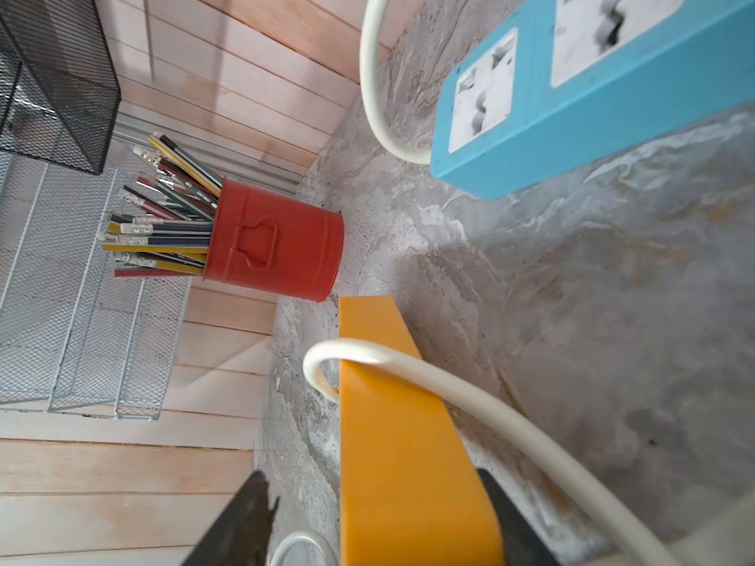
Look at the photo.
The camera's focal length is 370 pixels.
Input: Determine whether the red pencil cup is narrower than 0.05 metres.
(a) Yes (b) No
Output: (b)
